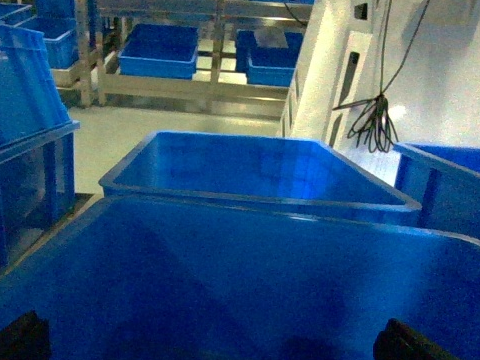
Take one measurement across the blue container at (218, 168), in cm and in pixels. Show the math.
True size: about 33.0 cm
Opposite edges: (122, 159), (387, 185)
Size in pixels = sqrt((387 - 122)^2 + (185 - 159)^2) = 266 px
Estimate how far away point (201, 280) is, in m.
0.388
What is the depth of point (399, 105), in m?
0.942
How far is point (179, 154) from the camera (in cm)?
78.2
